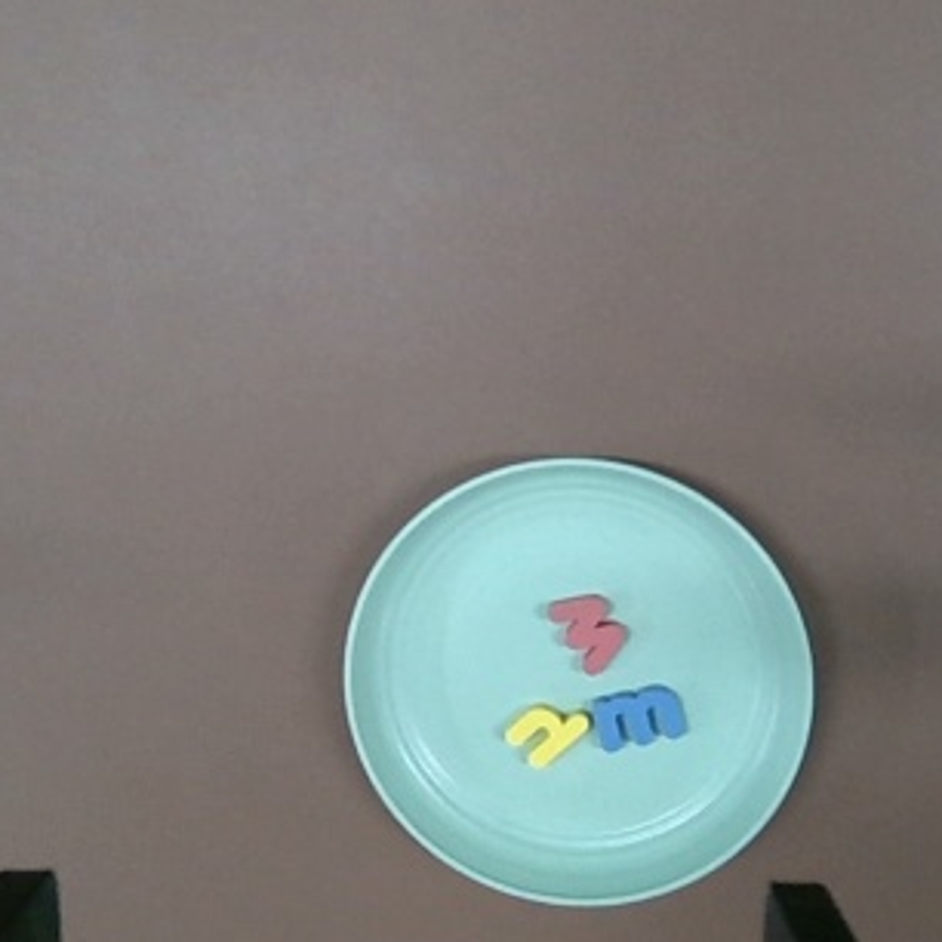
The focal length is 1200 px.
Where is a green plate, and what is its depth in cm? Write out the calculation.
Location: (457, 648)
Opposite edges: (346, 681), (811, 681)
Apparent size = 811 - 346 = 465 px
True size ≈ 19.9 cm
Depth = focal length · true size / apparent size = 1200 · 19.9 / 465 = 51.4 cm
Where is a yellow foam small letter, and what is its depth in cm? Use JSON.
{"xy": [558, 731], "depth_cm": 52.8}
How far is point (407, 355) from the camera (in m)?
0.518
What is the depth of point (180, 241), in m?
0.521
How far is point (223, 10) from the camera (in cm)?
50.1
